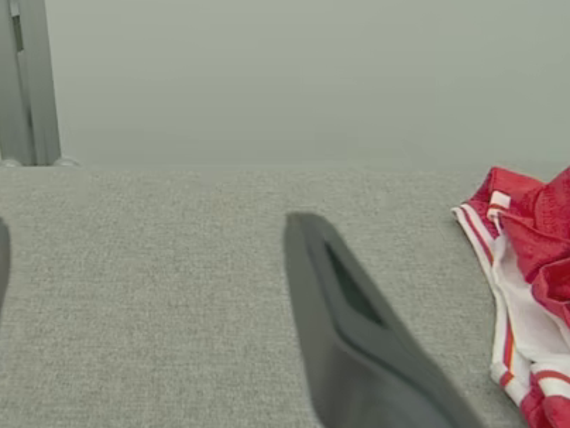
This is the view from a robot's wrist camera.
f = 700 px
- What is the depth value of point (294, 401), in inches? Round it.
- 12 in.
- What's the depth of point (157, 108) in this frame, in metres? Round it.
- 0.79 m.
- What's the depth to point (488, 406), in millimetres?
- 316 mm.
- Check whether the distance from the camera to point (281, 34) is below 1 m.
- Yes.
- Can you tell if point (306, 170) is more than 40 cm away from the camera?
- Yes.
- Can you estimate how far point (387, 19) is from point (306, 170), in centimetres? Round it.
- 32 cm.
